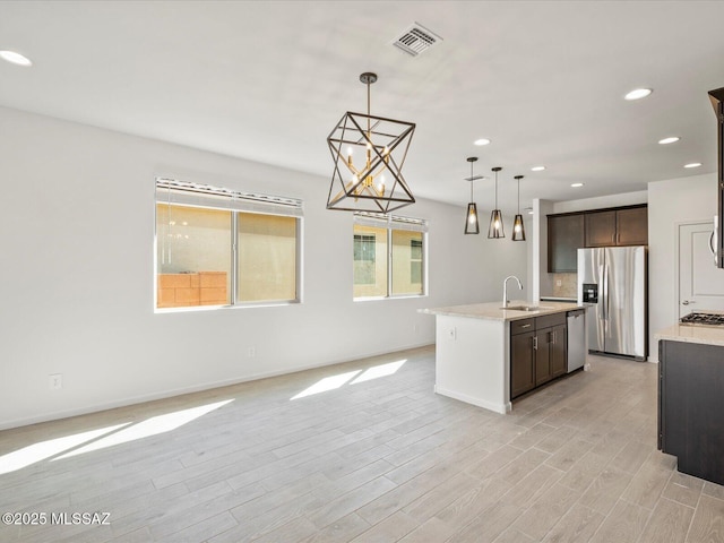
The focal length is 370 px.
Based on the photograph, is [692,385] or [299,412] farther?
[299,412]

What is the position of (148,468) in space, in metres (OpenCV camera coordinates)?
(-1.45, 1.34, 2.54)

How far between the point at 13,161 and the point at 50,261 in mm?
875

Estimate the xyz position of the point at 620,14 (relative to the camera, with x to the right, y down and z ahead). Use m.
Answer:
(1.33, -1.33, 1.92)

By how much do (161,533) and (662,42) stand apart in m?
3.84

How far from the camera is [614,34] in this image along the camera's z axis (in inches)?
82.1

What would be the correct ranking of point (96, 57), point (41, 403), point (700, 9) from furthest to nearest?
point (41, 403) → point (96, 57) → point (700, 9)

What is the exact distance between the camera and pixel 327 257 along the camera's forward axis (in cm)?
524

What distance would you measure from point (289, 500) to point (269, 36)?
2.67 m

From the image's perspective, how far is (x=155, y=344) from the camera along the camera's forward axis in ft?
12.7

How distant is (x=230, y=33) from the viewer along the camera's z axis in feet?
6.84

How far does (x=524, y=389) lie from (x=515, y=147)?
256cm

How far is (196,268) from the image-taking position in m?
4.26

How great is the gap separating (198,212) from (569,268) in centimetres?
623

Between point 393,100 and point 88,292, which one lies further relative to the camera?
point 88,292

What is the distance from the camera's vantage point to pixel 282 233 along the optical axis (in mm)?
4965

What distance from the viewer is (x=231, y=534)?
74.4 inches

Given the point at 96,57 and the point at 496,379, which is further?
the point at 496,379

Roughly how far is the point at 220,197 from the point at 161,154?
0.72 metres

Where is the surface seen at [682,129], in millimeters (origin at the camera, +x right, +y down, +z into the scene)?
(2991, -1324, 3473)

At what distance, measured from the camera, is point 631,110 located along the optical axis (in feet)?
10.0

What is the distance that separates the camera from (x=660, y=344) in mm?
2627

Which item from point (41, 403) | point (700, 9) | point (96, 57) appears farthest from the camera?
point (41, 403)
